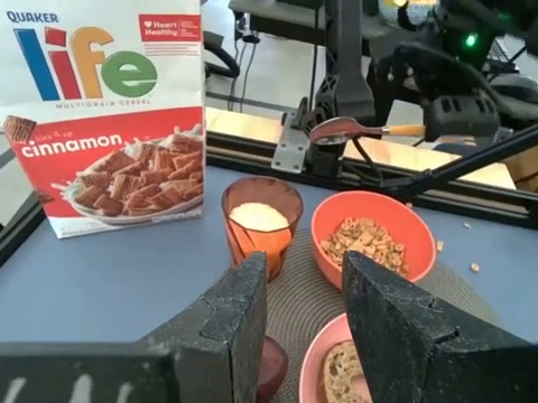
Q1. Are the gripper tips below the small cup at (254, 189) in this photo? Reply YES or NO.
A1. YES

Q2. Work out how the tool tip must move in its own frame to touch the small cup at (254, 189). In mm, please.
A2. left by 40 mm, down by 75 mm, forward by 316 mm

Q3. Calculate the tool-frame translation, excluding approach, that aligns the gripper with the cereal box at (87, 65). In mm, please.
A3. left by 185 mm, up by 63 mm

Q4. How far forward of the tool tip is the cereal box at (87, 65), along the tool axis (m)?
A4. around 0.253 m

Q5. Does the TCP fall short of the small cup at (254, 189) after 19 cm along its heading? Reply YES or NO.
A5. YES

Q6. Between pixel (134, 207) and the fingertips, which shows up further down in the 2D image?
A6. the fingertips

